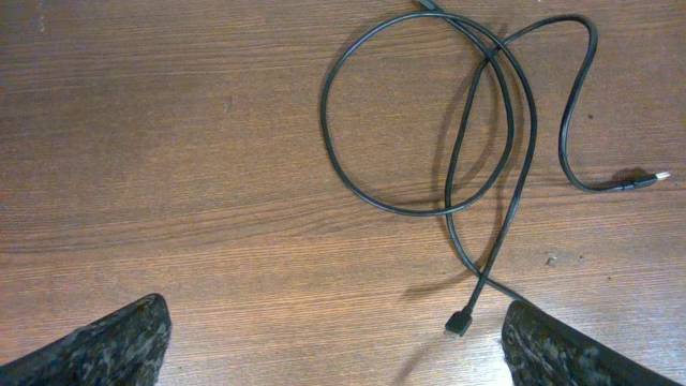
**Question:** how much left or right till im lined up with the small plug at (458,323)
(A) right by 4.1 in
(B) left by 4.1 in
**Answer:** (A)

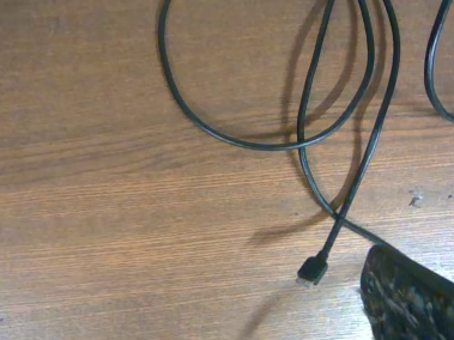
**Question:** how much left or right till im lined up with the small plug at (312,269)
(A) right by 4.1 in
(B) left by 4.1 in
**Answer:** (A)

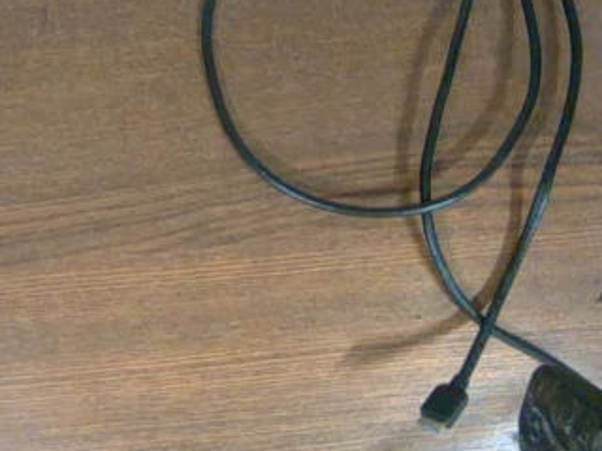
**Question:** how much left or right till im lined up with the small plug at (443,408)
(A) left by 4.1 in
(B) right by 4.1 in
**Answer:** (B)

